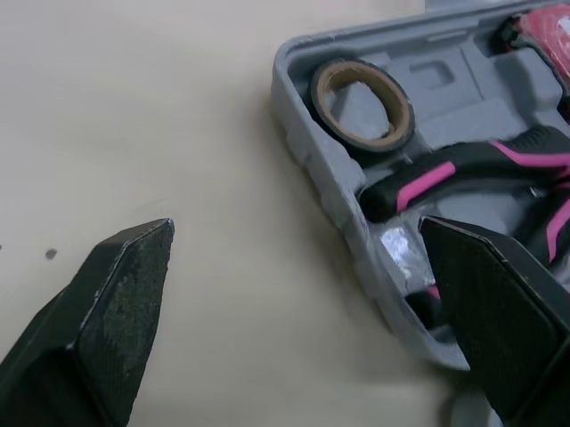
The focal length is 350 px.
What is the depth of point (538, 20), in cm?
17.6
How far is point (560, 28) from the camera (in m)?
0.176
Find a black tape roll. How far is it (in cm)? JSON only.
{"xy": [333, 76], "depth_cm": 13.6}
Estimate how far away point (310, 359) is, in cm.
11.2
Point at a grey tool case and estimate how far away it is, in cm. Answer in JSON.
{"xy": [469, 92], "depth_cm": 16.2}
